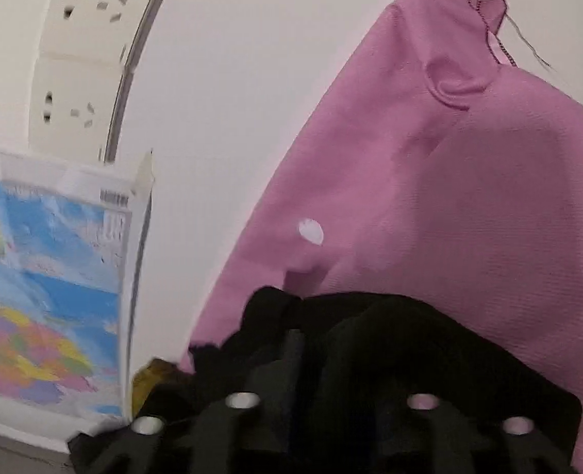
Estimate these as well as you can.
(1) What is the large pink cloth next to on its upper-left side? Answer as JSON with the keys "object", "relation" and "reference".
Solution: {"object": "pink cloth", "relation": "next to", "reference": "plain white surface"}
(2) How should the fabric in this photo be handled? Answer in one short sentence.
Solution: Pinch it gently by an edge or fold and lift it slowly so that it doesn't snag.
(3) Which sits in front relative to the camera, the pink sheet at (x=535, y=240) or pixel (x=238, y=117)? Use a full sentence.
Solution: Of the pink sheet at (x=535, y=240) and pixel (x=238, y=117), nearest the camera position is the pink sheet at (x=535, y=240).
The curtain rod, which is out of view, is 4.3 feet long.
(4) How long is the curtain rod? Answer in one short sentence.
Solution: The curtain rod is 4.3 feet long.
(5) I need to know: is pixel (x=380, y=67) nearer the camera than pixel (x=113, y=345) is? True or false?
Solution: True
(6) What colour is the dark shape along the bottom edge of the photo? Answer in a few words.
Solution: Mostly black
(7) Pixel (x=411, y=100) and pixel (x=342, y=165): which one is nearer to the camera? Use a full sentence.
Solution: Of pixel (x=411, y=100) and pixel (x=342, y=165), the shallower in depth is pixel (x=411, y=100).
